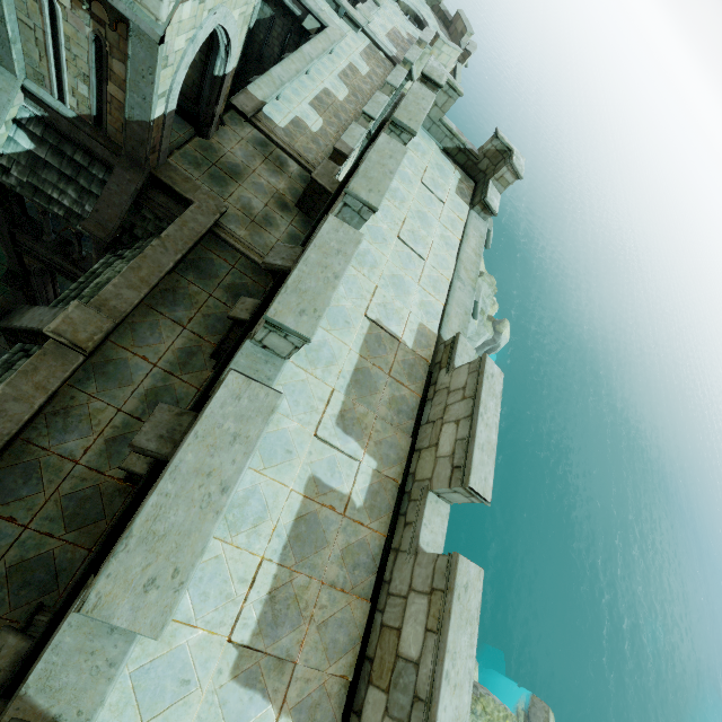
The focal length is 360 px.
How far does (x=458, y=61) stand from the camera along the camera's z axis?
87.5 ft

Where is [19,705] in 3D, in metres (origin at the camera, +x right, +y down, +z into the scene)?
(-2.64, 2.67, 2.80)

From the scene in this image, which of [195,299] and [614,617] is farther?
[614,617]

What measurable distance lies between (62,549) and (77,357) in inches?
149

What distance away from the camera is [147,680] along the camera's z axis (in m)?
3.57

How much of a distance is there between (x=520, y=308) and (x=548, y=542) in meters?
39.8

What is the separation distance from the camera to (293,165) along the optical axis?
555 inches

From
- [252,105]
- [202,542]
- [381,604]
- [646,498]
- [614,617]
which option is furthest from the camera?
[646,498]

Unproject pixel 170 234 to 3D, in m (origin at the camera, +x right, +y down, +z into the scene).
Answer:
(-5.09, -3.40, 9.67)

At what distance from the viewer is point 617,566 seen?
5644cm

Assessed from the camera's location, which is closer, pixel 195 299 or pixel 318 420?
pixel 318 420

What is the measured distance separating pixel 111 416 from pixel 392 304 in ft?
22.1

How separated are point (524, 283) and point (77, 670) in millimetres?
79099

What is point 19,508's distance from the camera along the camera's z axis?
22.4 feet

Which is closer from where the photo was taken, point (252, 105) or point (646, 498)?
point (252, 105)

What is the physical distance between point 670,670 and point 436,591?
7581 centimetres

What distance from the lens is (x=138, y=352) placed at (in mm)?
8859

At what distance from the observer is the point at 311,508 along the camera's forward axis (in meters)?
5.10

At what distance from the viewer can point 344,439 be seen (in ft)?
18.8

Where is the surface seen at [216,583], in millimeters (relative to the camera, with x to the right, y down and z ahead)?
(-1677, 2577, 4176)

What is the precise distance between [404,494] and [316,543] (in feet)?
5.52

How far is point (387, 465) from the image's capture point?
6027 millimetres

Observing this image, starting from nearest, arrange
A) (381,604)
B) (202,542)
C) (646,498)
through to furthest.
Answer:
(202,542) → (381,604) → (646,498)
